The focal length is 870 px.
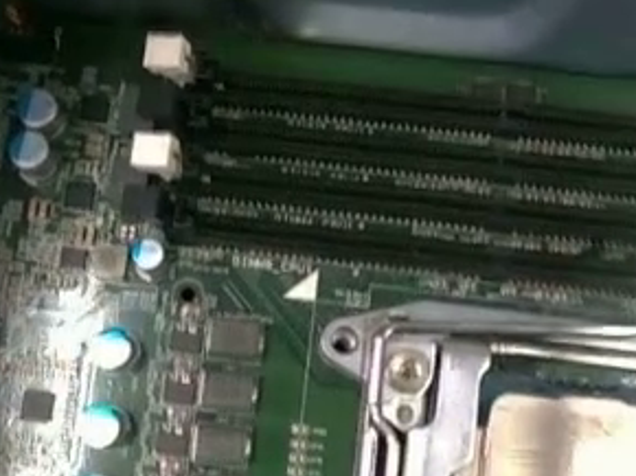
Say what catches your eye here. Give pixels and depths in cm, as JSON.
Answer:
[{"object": "cpu cover", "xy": [417, 474], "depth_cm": 16.4}]

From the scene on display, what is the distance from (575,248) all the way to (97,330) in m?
0.098

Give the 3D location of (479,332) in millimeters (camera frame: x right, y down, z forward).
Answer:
(31, 19, 172)

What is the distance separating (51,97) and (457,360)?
9.6cm

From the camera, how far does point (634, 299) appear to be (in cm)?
17.8

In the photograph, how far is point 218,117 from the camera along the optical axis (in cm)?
17.9

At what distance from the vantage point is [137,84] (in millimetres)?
185

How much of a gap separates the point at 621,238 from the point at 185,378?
92mm

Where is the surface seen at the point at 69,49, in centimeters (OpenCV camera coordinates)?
(-5.4, -4.1, 18.6)

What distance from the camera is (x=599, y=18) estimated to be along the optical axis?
0.568 ft

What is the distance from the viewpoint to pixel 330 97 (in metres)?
0.184

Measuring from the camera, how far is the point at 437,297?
0.177 meters

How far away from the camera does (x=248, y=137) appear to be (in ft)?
0.590

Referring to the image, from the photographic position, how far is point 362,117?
0.184 m

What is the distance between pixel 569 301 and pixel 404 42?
0.064 meters
